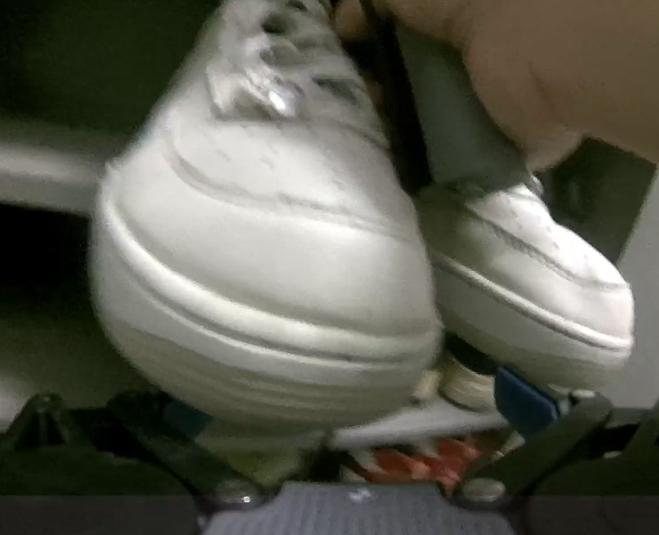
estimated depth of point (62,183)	0.16 metres
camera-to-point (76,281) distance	0.37 metres
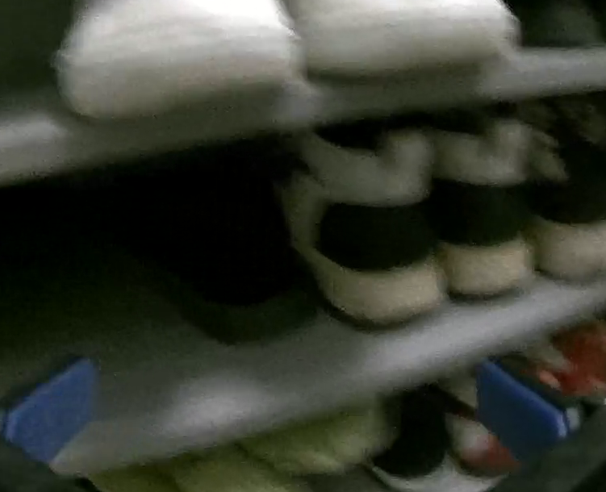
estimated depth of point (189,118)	0.26 metres
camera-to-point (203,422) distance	0.34 metres
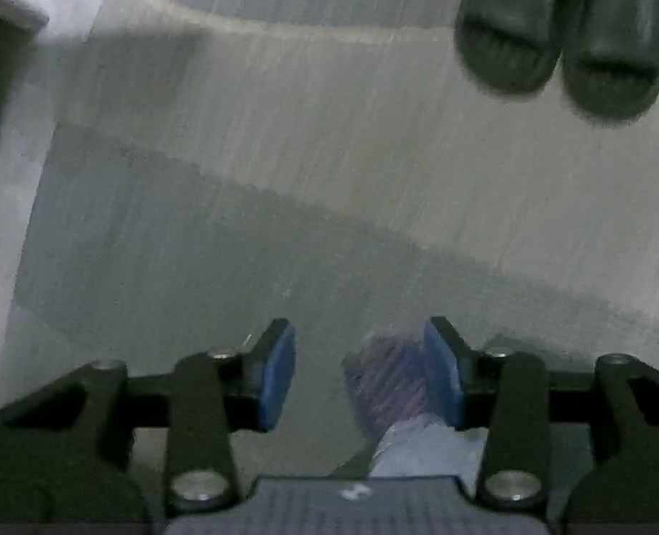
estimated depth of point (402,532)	0.05 metres
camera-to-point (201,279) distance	0.67 metres
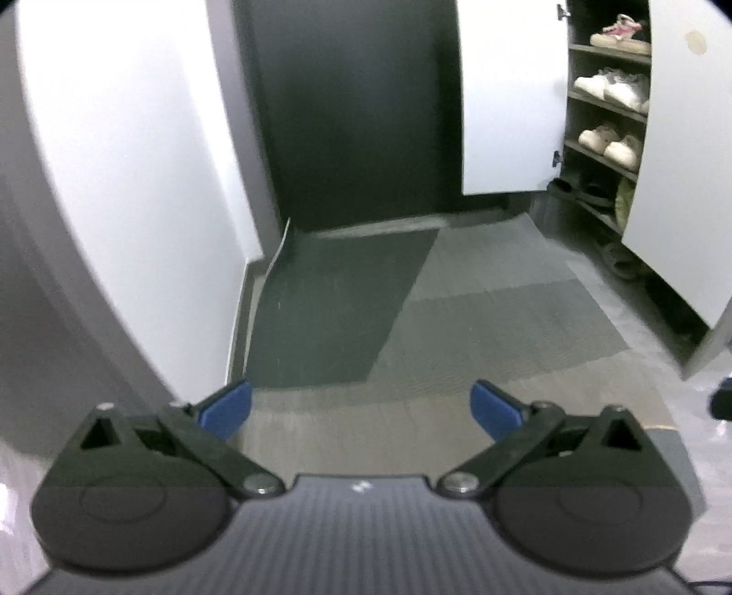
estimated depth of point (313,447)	0.65 metres
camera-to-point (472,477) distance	0.06 metres
